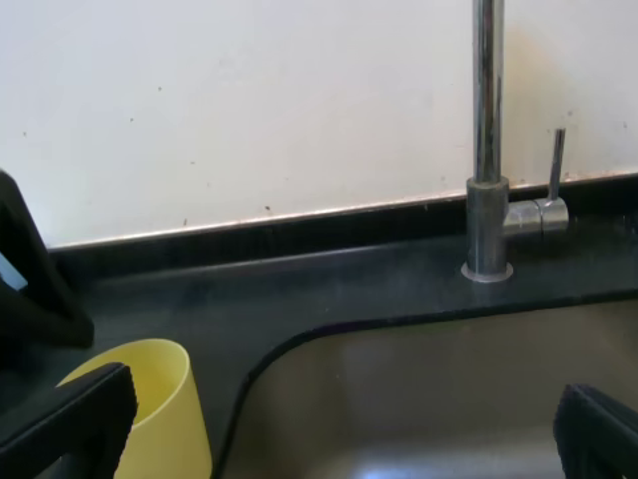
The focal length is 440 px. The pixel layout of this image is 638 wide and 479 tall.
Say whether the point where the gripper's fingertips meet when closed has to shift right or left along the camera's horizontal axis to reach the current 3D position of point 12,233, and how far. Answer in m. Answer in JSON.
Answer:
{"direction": "left", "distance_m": 0.129}

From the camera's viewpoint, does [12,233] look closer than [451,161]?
Yes

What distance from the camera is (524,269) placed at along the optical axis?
16.60 inches

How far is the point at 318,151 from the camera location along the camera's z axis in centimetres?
49.1

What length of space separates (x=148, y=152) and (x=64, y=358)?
231 mm

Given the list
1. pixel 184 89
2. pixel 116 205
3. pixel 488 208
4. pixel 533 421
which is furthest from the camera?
pixel 116 205

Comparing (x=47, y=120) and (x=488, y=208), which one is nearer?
(x=488, y=208)

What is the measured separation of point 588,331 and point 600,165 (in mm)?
207

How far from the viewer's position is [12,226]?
18.1cm

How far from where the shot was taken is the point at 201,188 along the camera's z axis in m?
0.52

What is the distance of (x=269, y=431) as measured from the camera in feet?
1.20

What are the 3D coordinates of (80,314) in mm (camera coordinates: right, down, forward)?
(-110, 35, 206)

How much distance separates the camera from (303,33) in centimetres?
44.4

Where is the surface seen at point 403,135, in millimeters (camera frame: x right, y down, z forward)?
(94, -115, 477)

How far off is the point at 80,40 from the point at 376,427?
1.636ft

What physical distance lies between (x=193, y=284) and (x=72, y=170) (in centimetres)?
19.0

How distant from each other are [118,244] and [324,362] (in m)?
0.30

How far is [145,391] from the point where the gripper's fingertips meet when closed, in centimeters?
23.0

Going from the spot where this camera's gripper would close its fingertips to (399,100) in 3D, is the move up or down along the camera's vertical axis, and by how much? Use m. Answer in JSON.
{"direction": "up", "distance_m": 0.184}

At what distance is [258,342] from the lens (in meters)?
0.40

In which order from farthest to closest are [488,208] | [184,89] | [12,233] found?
1. [184,89]
2. [488,208]
3. [12,233]

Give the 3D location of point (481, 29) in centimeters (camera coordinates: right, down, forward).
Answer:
(12.8, -16.5, 33.5)

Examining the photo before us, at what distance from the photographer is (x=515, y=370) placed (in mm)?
398

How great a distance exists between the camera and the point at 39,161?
0.52 m

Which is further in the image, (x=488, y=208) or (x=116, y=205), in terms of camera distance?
(x=116, y=205)

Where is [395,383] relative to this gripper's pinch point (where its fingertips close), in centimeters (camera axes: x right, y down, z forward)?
(6.8, 10.3, 31.5)

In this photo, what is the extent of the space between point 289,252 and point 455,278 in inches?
7.85
